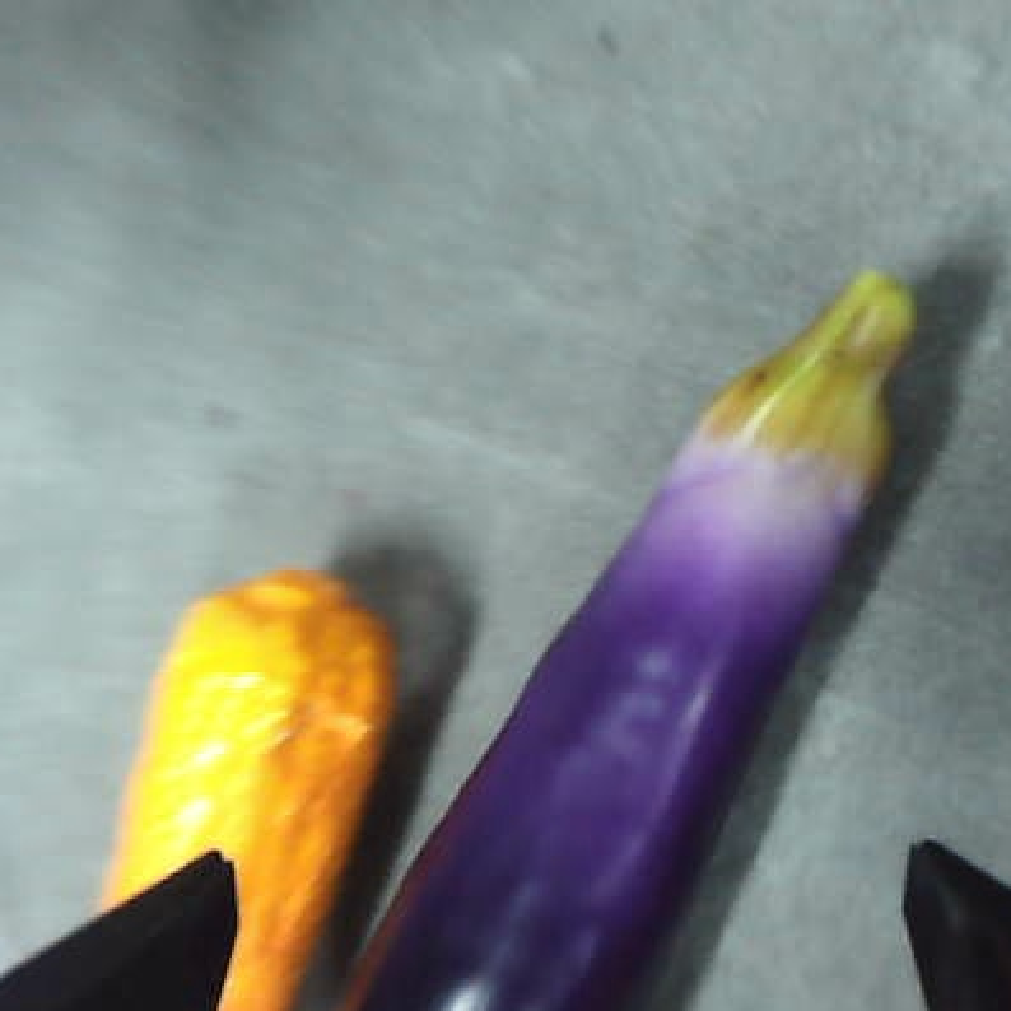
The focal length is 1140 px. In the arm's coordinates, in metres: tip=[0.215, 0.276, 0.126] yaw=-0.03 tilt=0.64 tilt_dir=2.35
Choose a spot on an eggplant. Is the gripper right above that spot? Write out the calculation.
Eggplant: at (490, 999)
Where the gripper would land: (833, 795)
Error right in the picture ≈ -0.045 m
Error up in the picture ≈ -0.032 m
Picture right, in the arm's axes = (cos(yaw), sin(yaw)) = (cos(-0.03), sin(-0.03)) = (1.000, -0.030)
Picture up, in the arm's axes = (-sin(yaw), cos(yaw)) = (0.030, 1.000)
Move = error right × picture right + error up × picture up = -0.045 × (1.000, -0.030) + (-0.032) × (0.030, 1.000) = (-0.046, -0.031) m
Goal = tip + move = (0.215, 0.276) + (-0.046, -0.031) = (0.169, 0.245) m
Length of the move = √((-0.046)² + (-0.031)²) = 0.055 m
Lined up (within 0.02 m)? 0.055 ≥ 0.02, so no
